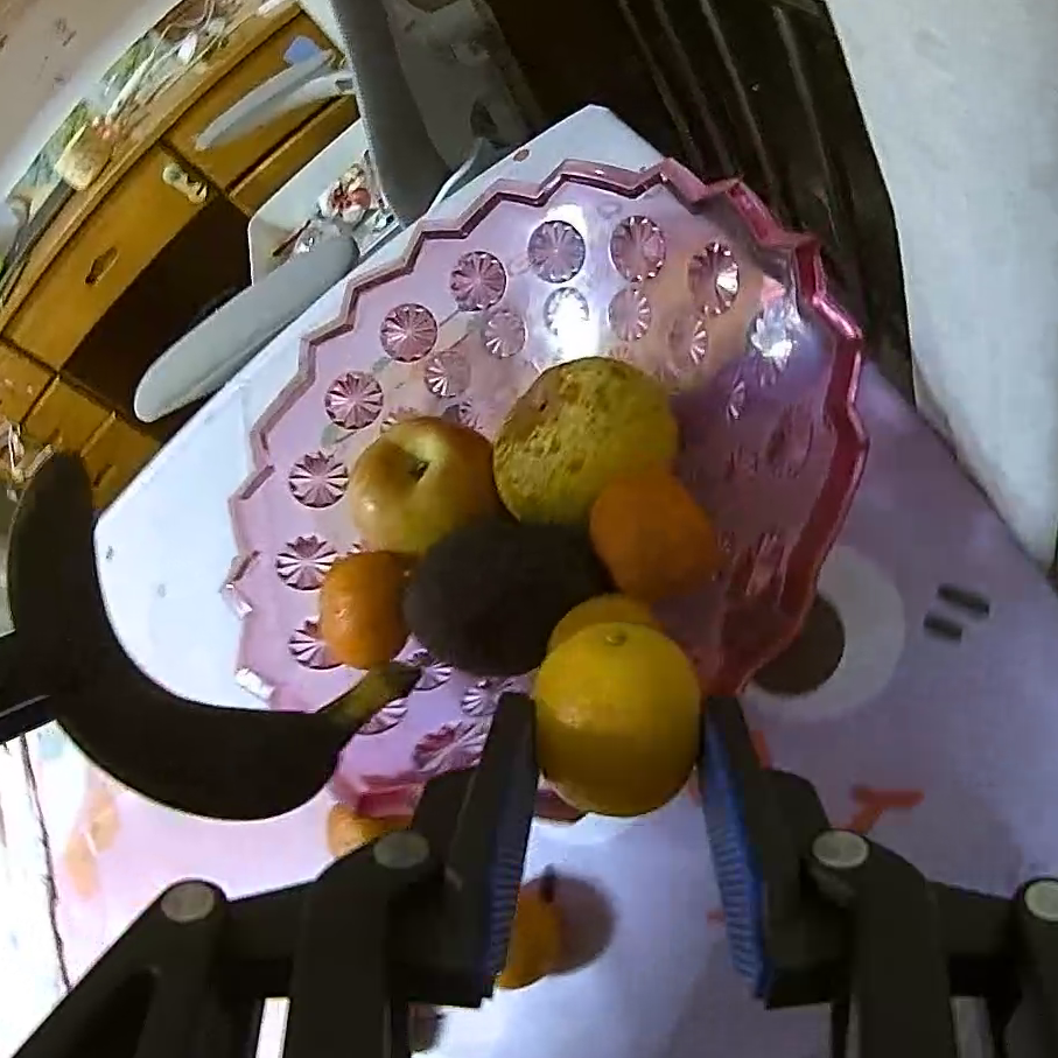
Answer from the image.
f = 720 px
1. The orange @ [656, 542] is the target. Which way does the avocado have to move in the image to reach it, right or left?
right
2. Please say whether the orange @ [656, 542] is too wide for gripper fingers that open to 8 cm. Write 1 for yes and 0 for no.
0
